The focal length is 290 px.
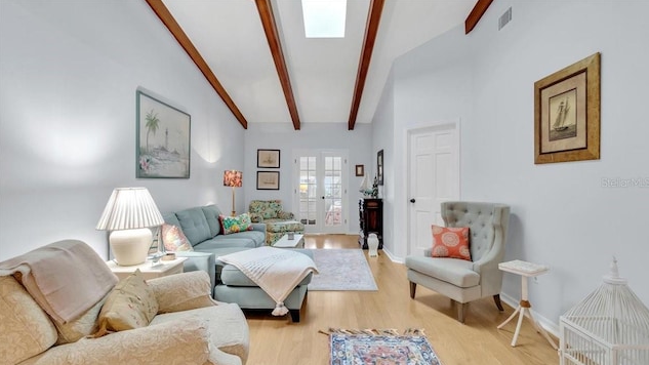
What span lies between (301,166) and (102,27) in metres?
4.73

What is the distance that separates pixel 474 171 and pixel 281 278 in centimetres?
260

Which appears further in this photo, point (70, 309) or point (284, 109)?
point (284, 109)

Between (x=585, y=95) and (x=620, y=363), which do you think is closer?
(x=620, y=363)

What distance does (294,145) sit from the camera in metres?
6.91

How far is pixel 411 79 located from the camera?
4216 millimetres

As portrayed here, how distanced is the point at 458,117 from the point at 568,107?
155cm

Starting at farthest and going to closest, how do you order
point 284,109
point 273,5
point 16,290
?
point 284,109 > point 273,5 > point 16,290

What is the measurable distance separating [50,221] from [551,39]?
4054 millimetres

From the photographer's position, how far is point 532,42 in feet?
8.49

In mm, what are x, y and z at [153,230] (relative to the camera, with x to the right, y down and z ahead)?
(-1662, 462, 2839)

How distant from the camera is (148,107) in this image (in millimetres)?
3160

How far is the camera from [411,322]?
2.53m

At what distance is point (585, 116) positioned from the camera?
81.4 inches

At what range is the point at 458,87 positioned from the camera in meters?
3.73

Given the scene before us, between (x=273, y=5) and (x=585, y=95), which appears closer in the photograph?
(x=585, y=95)

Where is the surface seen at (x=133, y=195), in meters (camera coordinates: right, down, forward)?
(-1.43, 0.10, 2.20)

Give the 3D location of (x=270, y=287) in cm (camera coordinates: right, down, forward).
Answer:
(-46, 89, 247)

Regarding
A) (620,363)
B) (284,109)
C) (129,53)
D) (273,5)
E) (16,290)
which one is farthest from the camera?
(284,109)

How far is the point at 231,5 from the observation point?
11.2 feet

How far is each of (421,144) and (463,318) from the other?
2.42m

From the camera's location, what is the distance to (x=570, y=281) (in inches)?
86.3

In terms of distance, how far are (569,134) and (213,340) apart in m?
2.77
